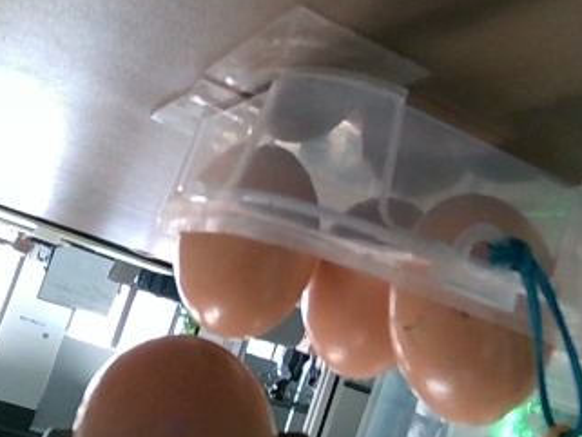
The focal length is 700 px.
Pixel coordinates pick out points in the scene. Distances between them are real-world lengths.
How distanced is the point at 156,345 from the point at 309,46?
7.0 cm

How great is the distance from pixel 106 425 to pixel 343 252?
58 mm

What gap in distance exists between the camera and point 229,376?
0.15 m

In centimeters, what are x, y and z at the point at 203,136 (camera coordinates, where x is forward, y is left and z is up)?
(18.7, 2.4, 2.2)

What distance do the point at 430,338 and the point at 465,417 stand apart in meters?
0.02

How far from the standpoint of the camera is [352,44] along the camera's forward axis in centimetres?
13.1

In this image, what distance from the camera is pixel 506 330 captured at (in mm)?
156

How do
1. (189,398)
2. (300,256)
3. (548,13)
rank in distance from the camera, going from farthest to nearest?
1. (300,256)
2. (189,398)
3. (548,13)

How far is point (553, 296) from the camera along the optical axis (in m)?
0.15

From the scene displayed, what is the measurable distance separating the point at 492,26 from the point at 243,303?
9.8cm

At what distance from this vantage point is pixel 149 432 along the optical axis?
0.13m

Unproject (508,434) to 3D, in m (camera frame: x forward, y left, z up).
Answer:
(0.190, -0.057, -0.057)

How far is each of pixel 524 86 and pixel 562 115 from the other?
0.01 metres

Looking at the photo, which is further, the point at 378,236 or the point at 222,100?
the point at 222,100

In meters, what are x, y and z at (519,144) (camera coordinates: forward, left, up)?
(0.154, -0.048, 0.016)

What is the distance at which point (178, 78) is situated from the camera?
0.18 metres

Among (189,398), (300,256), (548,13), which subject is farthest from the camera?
(300,256)

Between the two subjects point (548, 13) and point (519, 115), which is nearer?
point (548, 13)

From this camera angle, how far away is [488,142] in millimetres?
158

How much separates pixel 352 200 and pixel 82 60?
10.0 centimetres

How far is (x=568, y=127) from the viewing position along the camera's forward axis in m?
0.14

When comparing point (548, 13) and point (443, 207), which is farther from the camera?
point (443, 207)

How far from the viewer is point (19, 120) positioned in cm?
32.2
